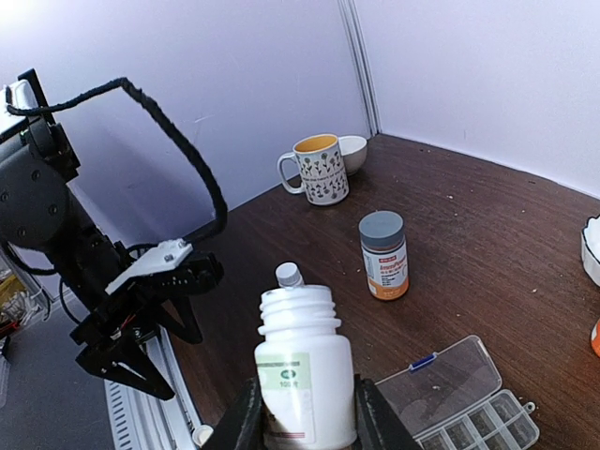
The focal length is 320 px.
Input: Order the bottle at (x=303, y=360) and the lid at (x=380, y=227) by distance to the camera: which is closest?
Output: the bottle
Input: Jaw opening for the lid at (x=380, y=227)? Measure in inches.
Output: 2.0 in
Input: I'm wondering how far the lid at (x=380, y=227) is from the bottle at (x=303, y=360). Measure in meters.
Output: 0.289 m
